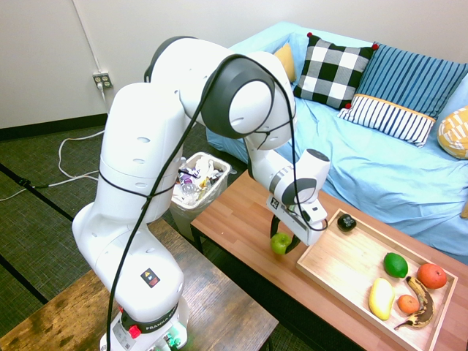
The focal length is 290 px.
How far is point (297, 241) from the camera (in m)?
0.89
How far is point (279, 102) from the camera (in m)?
0.48
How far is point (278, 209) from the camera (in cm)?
91.1
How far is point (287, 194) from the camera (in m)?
0.71
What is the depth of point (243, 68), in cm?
35.9
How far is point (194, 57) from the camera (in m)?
0.39
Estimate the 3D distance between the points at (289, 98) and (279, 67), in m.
0.06
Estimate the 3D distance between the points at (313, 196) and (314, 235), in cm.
10.9
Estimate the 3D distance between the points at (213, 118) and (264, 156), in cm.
40.3
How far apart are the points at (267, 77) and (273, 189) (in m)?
0.40
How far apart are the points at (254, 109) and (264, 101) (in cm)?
1.9
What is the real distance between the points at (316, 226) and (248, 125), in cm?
51.6
